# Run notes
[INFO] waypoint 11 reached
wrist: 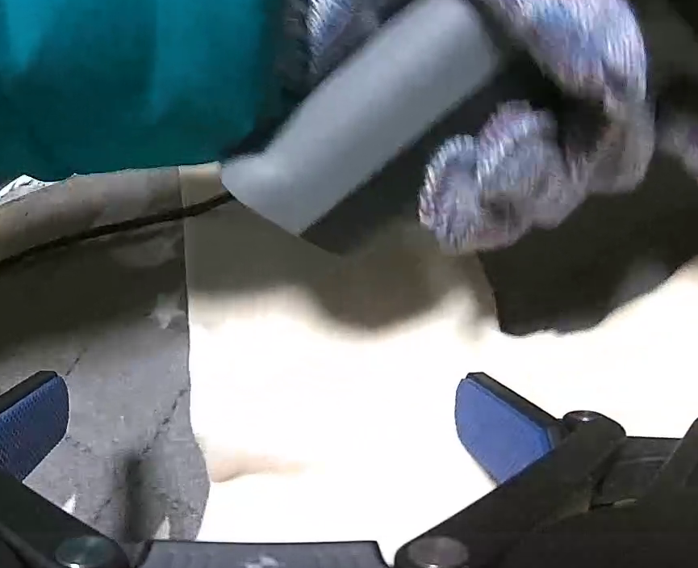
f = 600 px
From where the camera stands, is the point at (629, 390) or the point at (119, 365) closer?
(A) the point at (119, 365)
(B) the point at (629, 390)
B
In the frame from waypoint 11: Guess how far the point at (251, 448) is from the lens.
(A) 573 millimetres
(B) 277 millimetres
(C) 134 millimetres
C
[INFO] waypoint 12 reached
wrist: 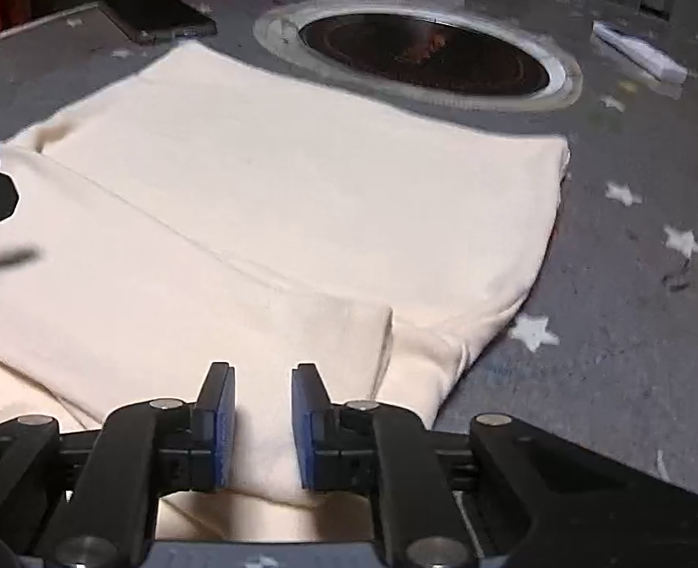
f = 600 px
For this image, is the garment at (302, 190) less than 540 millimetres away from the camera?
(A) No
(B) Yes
B
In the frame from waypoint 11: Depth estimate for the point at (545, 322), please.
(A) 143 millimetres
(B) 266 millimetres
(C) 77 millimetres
A
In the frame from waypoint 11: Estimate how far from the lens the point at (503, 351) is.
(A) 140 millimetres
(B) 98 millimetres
A
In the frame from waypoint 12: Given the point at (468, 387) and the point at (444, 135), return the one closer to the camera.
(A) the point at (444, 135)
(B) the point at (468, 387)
B
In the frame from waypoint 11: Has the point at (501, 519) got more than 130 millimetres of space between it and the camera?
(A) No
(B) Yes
A
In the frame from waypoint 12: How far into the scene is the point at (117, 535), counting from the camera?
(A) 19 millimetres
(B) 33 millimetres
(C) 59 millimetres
C
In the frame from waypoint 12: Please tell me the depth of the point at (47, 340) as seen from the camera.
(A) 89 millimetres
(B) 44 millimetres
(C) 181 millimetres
C
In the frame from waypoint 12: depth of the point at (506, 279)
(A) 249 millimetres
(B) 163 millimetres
A
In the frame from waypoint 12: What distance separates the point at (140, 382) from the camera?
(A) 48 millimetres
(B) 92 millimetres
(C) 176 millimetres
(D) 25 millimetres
C
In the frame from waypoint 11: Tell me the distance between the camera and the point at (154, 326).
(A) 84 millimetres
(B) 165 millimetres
B
